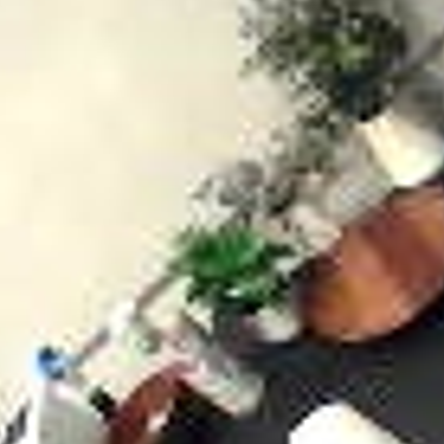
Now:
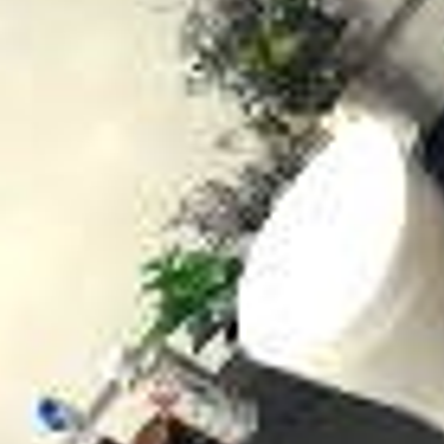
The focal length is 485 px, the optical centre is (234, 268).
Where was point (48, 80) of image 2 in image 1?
[94, 30]
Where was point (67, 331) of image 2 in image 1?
[66, 280]
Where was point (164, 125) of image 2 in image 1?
[204, 98]
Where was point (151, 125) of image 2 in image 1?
[190, 95]
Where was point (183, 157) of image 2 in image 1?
[219, 133]
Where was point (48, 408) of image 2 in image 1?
[47, 356]
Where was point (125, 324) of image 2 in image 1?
[129, 282]
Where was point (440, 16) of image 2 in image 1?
out of view
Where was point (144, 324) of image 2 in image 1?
[147, 284]
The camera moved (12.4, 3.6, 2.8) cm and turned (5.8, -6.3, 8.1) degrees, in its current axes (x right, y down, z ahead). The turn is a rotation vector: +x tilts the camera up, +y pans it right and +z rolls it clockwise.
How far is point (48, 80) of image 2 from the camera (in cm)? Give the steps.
Same point in image 1: (94, 30)
Lens distortion: too large to triangulate
Depth ≈ 77.2 cm
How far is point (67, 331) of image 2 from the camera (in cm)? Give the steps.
Same point in image 1: (66, 280)
Lens distortion: too large to triangulate
Depth ≈ 97.7 cm
